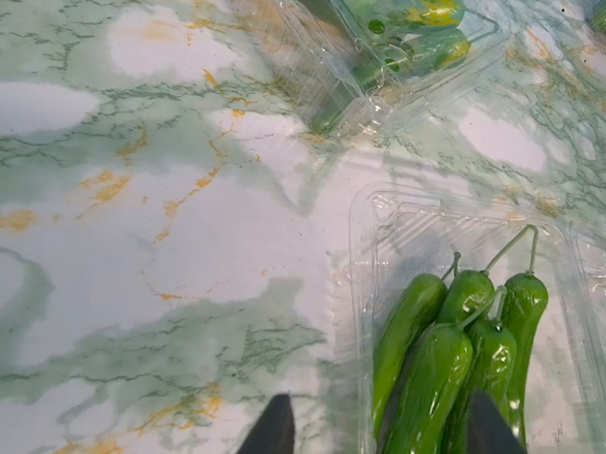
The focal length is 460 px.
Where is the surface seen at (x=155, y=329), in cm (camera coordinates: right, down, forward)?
(-5.7, 3.6, 20.3)

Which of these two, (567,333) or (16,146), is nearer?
(16,146)

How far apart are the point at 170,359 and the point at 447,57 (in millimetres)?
197

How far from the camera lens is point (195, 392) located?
20.2cm

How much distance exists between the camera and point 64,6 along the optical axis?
0.738 ft

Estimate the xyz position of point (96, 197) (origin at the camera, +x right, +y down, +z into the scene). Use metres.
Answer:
(-0.084, -0.014, 0.208)

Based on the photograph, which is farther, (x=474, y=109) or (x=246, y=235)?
(x=474, y=109)

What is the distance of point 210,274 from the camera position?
0.711 feet

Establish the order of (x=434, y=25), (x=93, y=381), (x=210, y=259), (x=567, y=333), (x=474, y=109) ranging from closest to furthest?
(x=93, y=381) < (x=210, y=259) < (x=434, y=25) < (x=567, y=333) < (x=474, y=109)

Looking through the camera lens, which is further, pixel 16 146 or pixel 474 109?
pixel 474 109

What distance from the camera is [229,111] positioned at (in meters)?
0.242

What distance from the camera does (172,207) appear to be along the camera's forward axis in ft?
0.718

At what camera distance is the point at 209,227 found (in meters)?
0.223

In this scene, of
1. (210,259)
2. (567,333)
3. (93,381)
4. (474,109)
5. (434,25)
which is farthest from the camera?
(474,109)

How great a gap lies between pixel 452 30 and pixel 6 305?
0.782ft

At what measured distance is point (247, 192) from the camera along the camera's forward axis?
9.22 inches

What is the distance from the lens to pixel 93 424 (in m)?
0.187

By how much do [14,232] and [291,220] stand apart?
4.41 inches

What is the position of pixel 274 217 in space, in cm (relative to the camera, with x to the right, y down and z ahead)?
(-1.2, -0.6, 23.6)

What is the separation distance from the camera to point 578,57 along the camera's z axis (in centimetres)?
41.0

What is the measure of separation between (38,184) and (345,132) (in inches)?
5.92

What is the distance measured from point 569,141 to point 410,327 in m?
0.248

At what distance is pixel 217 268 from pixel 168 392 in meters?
0.049
